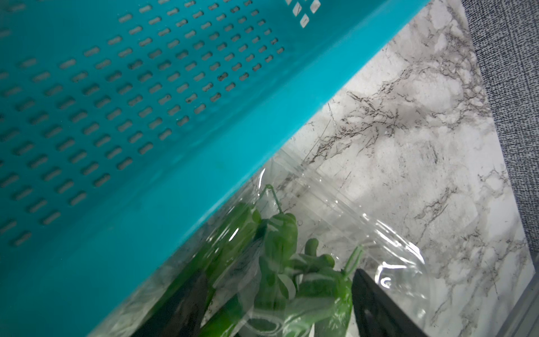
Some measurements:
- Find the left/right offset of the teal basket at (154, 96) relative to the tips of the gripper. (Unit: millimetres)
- left 79 millimetres
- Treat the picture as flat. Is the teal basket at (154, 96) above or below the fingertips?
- above
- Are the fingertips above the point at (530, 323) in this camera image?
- yes
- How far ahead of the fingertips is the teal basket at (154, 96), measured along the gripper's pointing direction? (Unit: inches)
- ~2.7 inches
